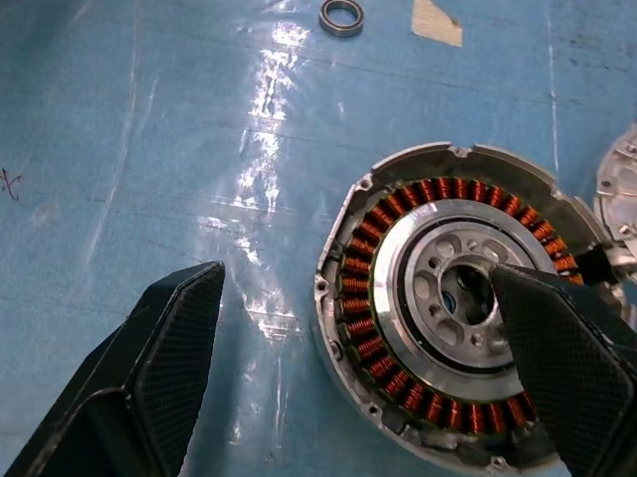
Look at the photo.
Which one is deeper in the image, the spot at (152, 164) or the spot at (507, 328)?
the spot at (152, 164)

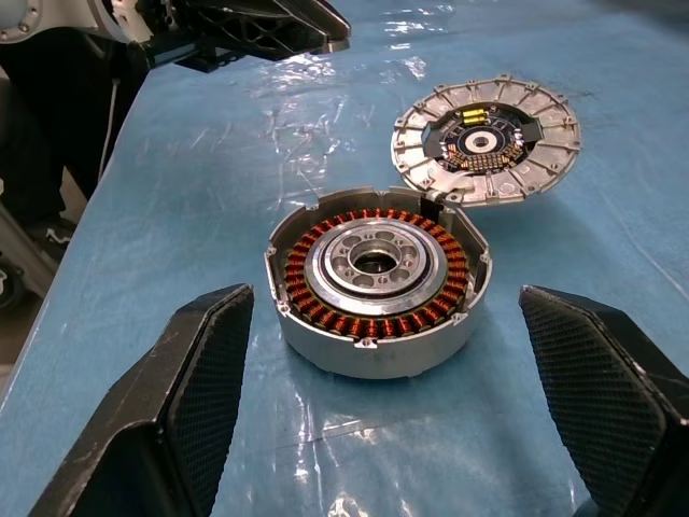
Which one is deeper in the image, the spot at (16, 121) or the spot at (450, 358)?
the spot at (16, 121)

